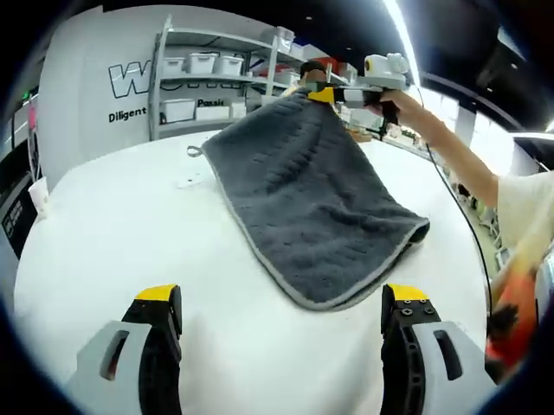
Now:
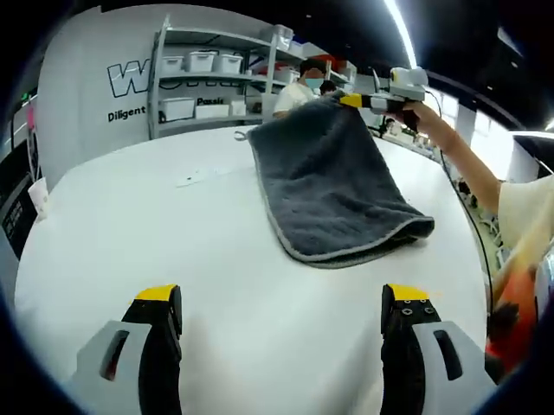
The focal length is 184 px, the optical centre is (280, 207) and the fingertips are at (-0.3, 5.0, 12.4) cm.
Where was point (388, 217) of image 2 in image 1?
[389, 229]
